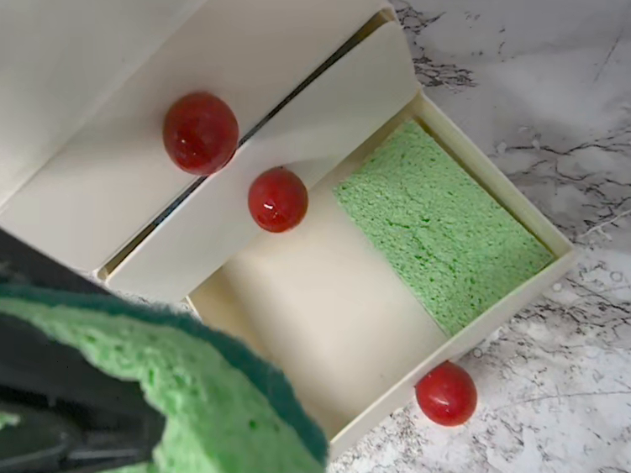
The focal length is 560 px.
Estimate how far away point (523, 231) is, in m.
0.315
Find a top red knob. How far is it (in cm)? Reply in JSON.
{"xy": [202, 128], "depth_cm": 22.0}
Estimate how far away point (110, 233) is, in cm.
25.8
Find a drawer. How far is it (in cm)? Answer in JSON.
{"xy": [365, 86], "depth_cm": 27.5}
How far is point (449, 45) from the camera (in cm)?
39.3
